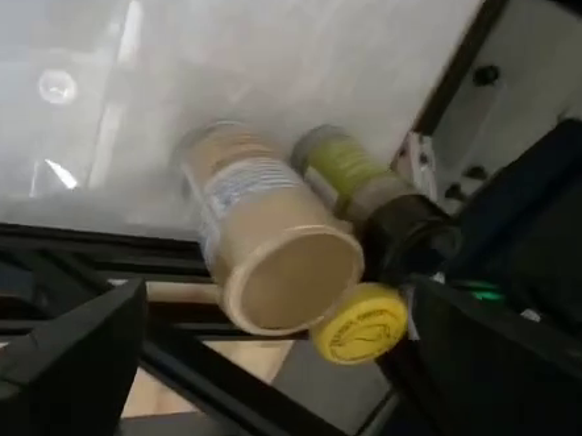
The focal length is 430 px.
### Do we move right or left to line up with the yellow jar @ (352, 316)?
Right.

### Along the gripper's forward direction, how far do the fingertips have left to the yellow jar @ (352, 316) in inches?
About 3 in.

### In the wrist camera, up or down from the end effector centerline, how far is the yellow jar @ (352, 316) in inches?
Down 2 in.

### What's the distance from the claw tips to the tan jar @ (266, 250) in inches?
About 2 in.

